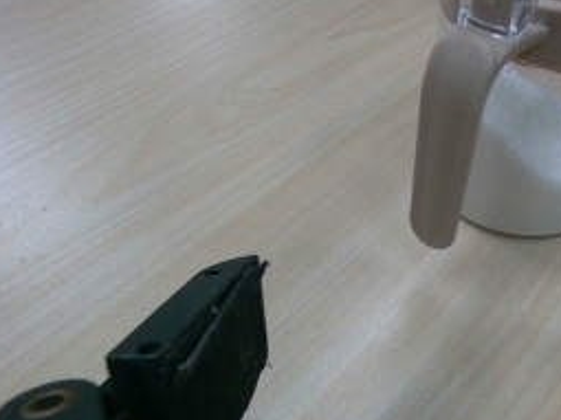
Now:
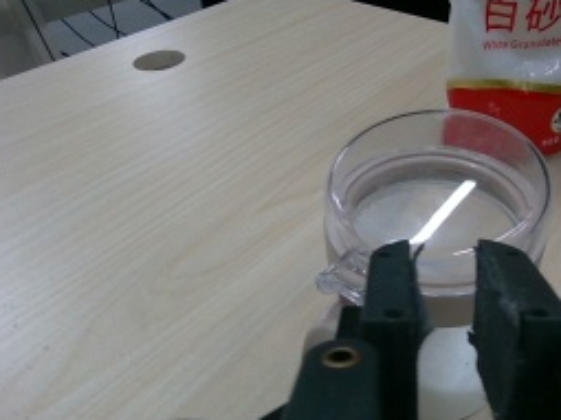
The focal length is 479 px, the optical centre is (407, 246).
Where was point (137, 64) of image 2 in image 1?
out of view
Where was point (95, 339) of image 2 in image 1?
[163, 140]
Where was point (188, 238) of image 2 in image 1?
[255, 58]
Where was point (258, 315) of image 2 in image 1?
[333, 129]
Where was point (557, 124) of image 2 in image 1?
out of view
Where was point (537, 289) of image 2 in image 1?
on the gripper
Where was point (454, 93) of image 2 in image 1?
out of view
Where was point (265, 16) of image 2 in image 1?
out of view
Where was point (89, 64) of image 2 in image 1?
out of view
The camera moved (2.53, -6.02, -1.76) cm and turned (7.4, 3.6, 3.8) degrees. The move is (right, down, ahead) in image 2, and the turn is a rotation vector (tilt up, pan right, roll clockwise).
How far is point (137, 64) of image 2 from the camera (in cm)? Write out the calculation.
Match in image 1: out of view, so can't triangulate
Depth by eye ≈ 46.4 cm
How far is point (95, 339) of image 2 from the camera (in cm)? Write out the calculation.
Match in image 1: (163, 140)
Lens distortion: small
Corrected for the turn = (163, 140) rotated by (-7.4, -3.6, -3.8) degrees = (124, 218)
Disparity in y = 218 − 339 = -121 px
Pixels from centre = 218 − 246 = -28 px
Depth = (focal length × move down − pixels from centre × move ahead) ÷ disparity = (479 × (-6.02) − (-28) × (-1.76)) ÷ (-121) = (-2883.58 − 49.28) ÷ (-121) = -2932.86 ÷ (-121) = 24.2 cm
